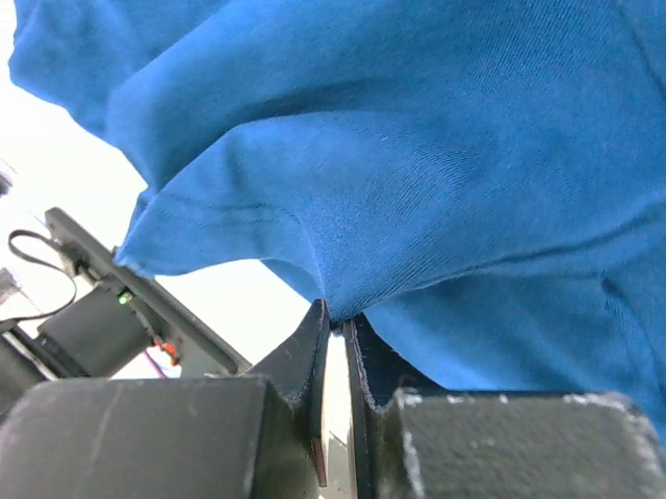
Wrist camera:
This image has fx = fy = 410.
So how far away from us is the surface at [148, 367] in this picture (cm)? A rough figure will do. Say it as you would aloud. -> thirty-nine centimetres
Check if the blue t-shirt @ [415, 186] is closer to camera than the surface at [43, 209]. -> yep
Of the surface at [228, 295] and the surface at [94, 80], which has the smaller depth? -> the surface at [94, 80]
